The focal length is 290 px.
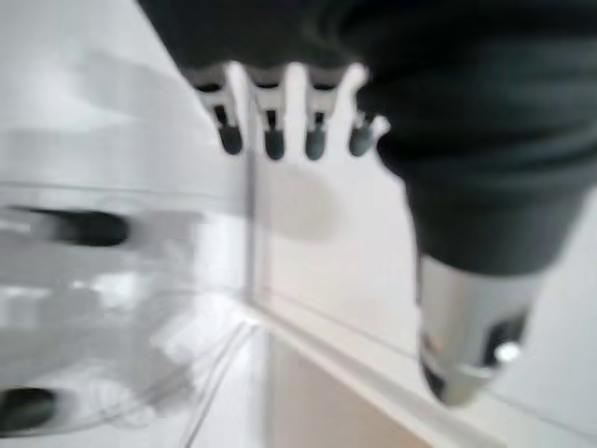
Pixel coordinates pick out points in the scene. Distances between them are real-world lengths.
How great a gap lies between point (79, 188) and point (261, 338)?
20.20 inches

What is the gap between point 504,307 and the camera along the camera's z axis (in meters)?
0.072

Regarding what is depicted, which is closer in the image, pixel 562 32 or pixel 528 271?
pixel 562 32

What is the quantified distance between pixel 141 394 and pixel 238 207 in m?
0.441

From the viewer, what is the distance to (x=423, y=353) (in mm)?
99

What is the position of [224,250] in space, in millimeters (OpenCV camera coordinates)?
(-190, 23, 686)

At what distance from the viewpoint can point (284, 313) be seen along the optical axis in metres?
0.641

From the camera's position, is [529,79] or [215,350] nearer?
[529,79]

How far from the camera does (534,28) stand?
4.0 cm

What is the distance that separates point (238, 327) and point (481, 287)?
0.714 meters

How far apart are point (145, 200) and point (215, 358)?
1.278ft

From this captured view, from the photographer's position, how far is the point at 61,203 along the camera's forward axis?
504 mm

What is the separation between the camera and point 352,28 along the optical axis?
0.166 ft

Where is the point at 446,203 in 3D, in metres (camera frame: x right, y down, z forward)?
(0.029, -0.008, 0.061)

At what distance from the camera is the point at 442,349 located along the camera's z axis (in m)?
0.089

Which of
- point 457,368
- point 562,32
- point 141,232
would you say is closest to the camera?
point 562,32

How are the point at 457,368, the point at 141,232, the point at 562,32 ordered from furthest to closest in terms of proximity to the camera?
the point at 141,232 > the point at 457,368 > the point at 562,32

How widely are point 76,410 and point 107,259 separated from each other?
0.278m

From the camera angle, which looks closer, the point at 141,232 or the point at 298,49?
the point at 298,49

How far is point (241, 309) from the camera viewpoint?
0.715 metres

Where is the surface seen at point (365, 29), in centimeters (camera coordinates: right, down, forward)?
(1.0, -3.6, 4.9)

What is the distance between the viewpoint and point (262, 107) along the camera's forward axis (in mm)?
159

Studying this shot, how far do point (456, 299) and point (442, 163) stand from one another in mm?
37
